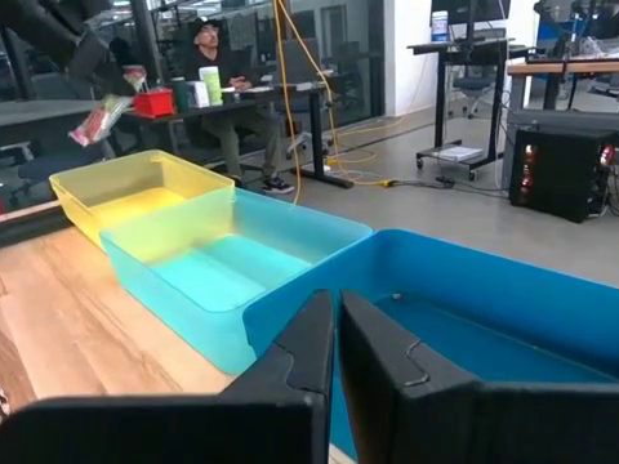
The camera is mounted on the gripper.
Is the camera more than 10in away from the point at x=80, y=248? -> Yes
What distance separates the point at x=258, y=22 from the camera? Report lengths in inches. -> 141.7in
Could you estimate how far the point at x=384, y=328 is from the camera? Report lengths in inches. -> 3.2in
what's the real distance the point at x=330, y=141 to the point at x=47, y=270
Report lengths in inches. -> 144.7in
